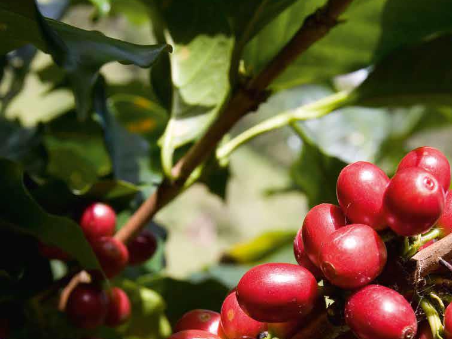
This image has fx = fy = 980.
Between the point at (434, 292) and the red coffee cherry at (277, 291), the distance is 1.5 in.
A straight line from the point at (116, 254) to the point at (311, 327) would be 2.7 in long.
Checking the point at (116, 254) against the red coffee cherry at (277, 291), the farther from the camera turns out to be the point at (116, 254).
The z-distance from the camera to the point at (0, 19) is 8.1 in.
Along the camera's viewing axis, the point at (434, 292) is 8.5 in out.
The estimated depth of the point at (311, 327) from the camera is 8.6 in.
